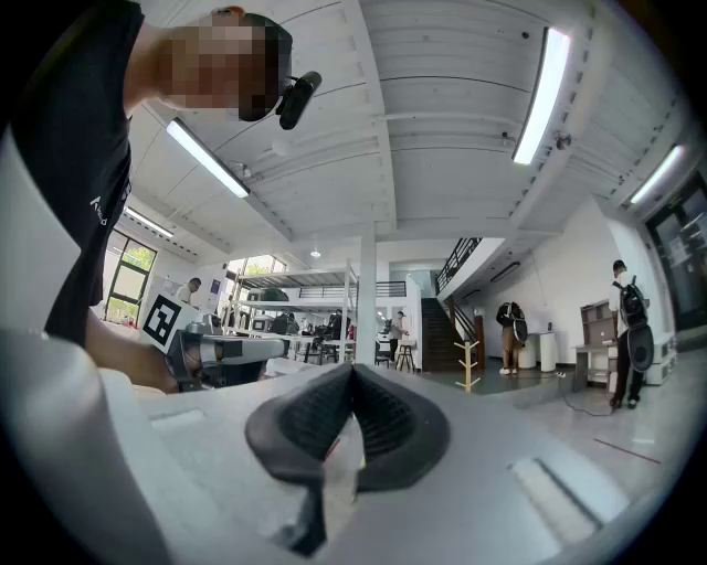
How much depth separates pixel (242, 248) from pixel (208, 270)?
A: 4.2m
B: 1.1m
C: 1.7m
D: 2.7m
B
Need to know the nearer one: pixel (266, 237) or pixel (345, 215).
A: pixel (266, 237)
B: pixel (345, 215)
B
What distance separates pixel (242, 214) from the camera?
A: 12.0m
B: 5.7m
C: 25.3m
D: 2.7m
D
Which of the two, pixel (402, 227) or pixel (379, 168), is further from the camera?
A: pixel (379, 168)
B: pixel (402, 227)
B
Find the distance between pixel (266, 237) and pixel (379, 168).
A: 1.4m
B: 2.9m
B
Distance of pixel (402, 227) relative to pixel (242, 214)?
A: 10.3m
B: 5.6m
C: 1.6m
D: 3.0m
D
